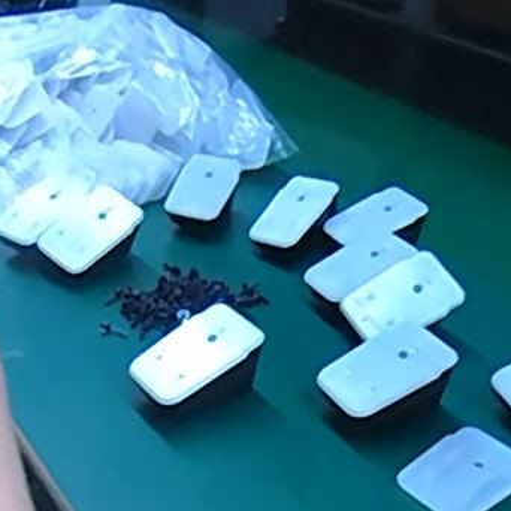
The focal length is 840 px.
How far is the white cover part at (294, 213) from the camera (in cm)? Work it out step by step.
Opposite edges: (321, 179), (265, 246)
Actual span ≈ 6.6 cm
Span in the image = √((321 − 265)² + (246 − 179)²) = 87 px
Distance = focal length × actual span / span in the image = 840 × 6.6 / 87 = 63.7 cm
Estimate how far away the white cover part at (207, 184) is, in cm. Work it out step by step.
Opposite edges: (220, 156), (188, 221)
Actual span ≈ 5.7 cm
Span in the image = √((220 − 188)² + (221 − 156)²) = 72 px
Distance = focal length × actual span / span in the image = 840 × 5.7 / 72 = 66.5 cm
